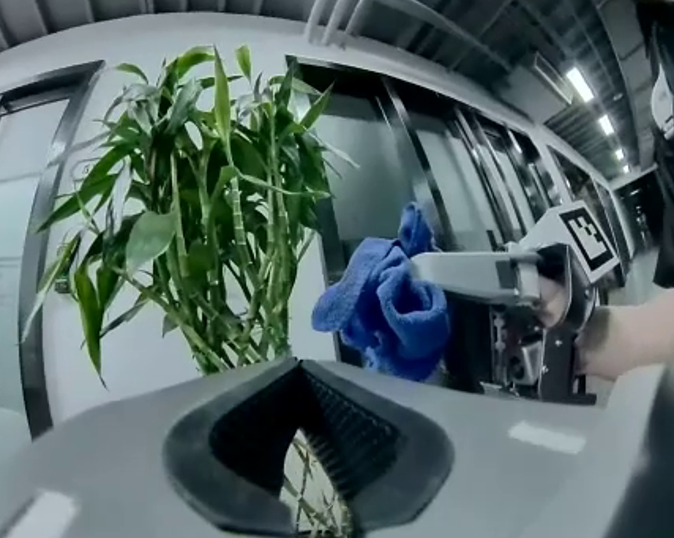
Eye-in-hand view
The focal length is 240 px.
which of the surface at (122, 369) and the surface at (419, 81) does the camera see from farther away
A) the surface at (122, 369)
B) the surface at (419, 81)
B
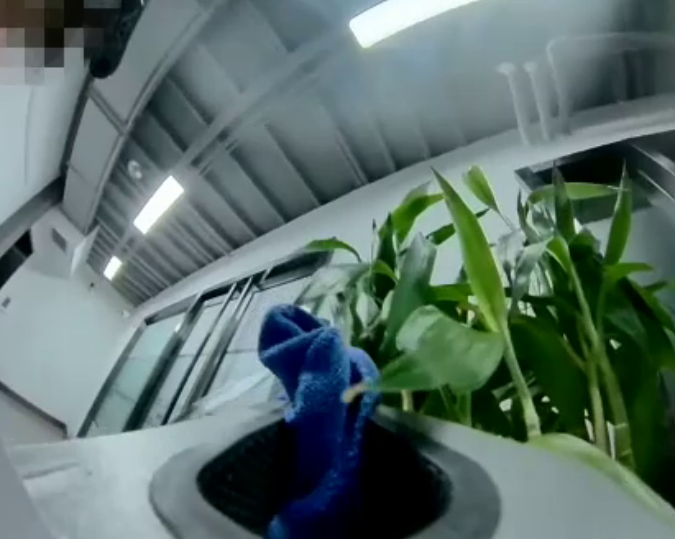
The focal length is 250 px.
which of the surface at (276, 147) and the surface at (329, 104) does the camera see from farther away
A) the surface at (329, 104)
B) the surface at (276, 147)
B
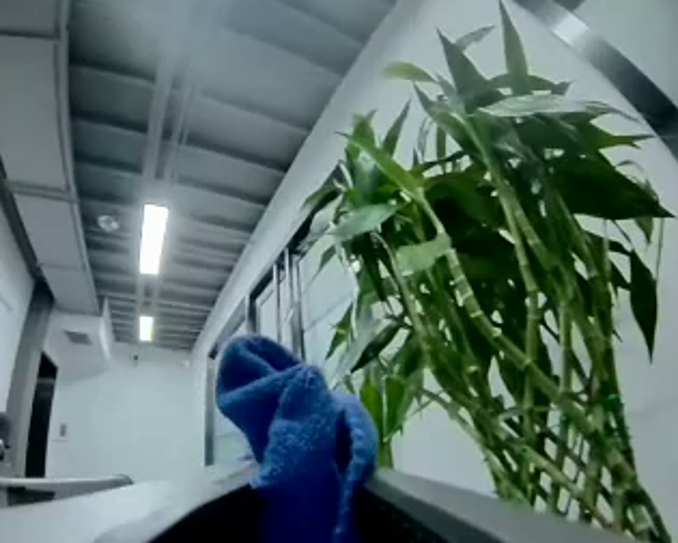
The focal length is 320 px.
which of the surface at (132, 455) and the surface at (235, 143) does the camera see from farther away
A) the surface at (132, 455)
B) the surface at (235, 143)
A
